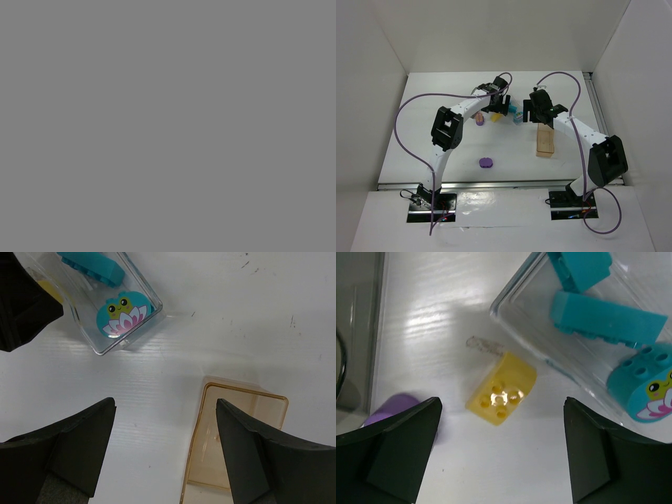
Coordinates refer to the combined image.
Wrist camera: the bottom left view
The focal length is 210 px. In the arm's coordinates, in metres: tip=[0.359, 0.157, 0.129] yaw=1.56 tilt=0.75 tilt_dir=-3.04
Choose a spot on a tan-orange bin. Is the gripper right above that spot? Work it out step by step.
Tan-orange bin: pixel (208, 456)
Spot straight below the gripper: (178, 380)
Error right in the image ≈ 0.041 m
Error up in the image ≈ -0.102 m
Image right, in the arm's axes = (cos(yaw), sin(yaw)) = (cos(1.56), sin(1.56)) = (0.011, 1.000)
Image up, in the arm's axes = (-sin(yaw), cos(yaw)) = (-1.000, 0.011)
Move = error right * image right + error up * image up = 0.041 * (0.011, 1.000) + (-0.102) * (-1.000, 0.011) = (0.102, 0.040) m
Target = tip + move = (0.359, 0.157) + (0.102, 0.040) = (0.461, 0.197) m
Length of the move = sqrt(0.102^2 + 0.040^2) = 0.110 m
Lined up (within 0.02 m)? 0.110 >= 0.02, so no
